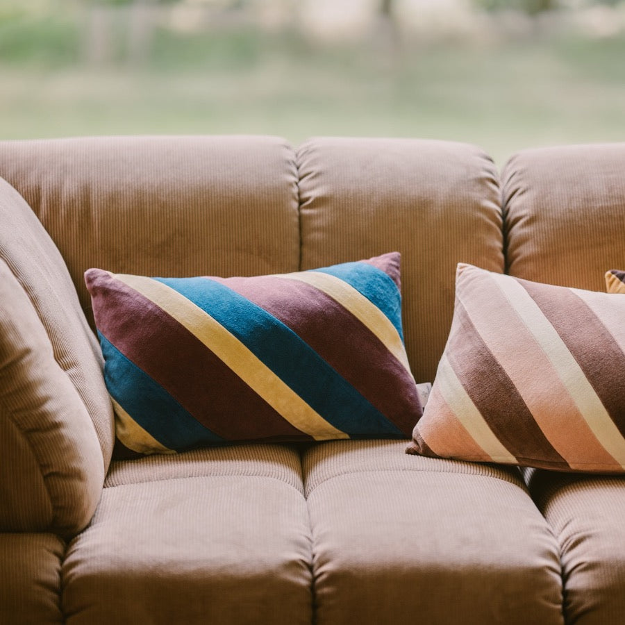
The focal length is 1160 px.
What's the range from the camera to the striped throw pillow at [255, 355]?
2.12m
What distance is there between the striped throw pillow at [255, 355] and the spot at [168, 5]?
1.09m
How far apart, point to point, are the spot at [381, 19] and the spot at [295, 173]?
0.63m
